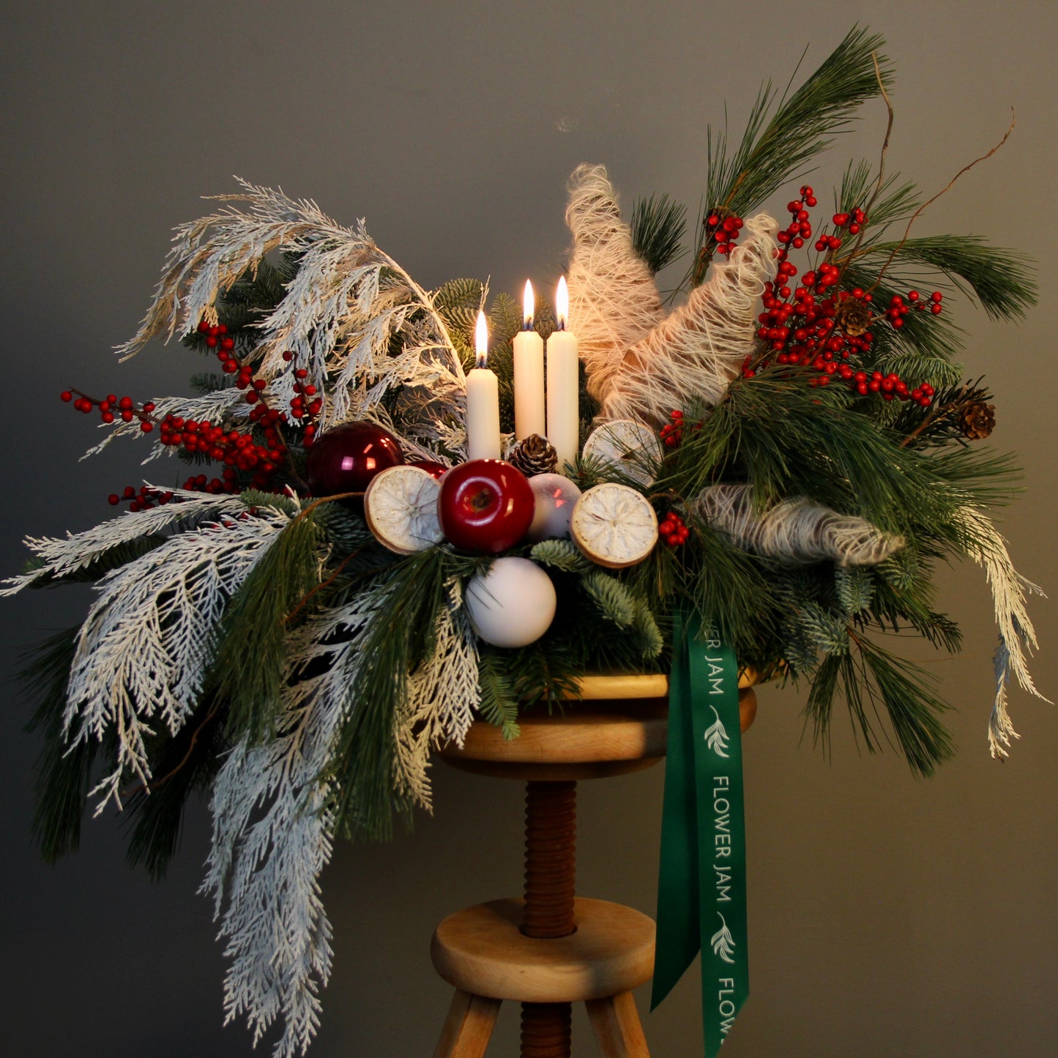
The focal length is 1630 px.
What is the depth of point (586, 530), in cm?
128.5
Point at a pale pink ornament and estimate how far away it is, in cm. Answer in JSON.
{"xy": [551, 507], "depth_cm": 134.3}
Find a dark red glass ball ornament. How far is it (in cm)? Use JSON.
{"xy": [351, 457], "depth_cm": 139.2}
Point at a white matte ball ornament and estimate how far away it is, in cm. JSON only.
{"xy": [511, 602], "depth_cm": 127.4}
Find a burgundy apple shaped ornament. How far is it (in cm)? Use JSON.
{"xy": [485, 506], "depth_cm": 129.7}
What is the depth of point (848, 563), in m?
1.281
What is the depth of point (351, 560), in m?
1.374
